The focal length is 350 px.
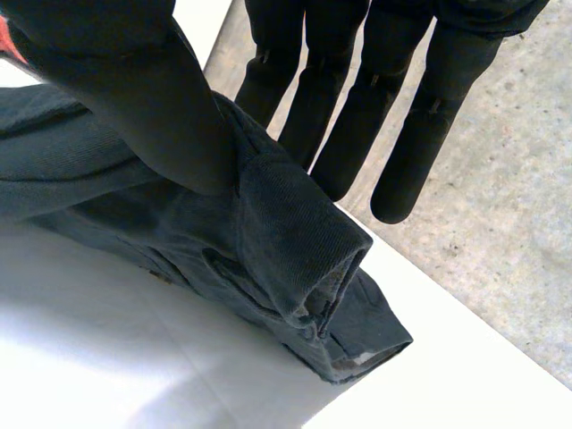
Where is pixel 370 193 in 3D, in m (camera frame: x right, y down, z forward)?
(0.183, -0.038, 0.736)

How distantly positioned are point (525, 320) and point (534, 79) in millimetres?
401

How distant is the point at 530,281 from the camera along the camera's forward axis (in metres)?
0.587

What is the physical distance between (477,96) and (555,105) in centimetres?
11.4

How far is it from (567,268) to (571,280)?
19 mm

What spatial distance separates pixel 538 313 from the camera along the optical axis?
0.583 metres

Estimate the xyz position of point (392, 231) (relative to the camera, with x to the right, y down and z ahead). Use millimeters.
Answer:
(223, 41, 716)

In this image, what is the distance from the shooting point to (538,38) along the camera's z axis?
0.562 metres

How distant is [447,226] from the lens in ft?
2.150

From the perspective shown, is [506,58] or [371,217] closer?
[506,58]

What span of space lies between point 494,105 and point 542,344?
410 millimetres

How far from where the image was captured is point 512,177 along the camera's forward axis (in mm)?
592

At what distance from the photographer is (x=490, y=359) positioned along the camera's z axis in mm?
534

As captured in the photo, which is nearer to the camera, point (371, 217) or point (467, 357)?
point (467, 357)

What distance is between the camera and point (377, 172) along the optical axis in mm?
725

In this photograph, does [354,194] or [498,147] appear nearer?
[498,147]

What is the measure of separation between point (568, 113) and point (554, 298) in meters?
0.295

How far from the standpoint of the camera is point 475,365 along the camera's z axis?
0.507 meters

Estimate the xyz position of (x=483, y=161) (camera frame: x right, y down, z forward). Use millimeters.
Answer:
(354, -88, 615)

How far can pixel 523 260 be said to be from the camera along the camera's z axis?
590 mm

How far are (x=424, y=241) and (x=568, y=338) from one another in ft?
0.871
